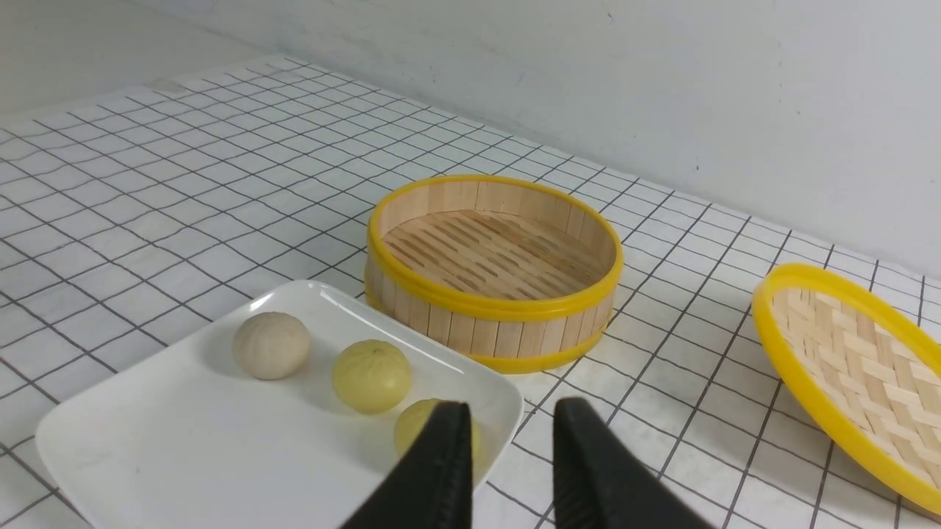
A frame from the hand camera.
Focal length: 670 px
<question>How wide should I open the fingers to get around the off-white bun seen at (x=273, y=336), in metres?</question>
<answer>about 0.053 m</answer>
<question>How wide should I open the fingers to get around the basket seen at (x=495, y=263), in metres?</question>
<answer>about 0.204 m</answer>
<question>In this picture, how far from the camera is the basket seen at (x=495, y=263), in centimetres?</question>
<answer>about 59.5 cm</answer>
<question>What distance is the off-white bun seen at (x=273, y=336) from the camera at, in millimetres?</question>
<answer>about 472 mm</answer>
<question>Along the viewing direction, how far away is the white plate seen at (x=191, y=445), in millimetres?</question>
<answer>about 431 mm</answer>
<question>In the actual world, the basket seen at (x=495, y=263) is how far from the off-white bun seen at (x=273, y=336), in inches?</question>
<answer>about 8.2 in</answer>
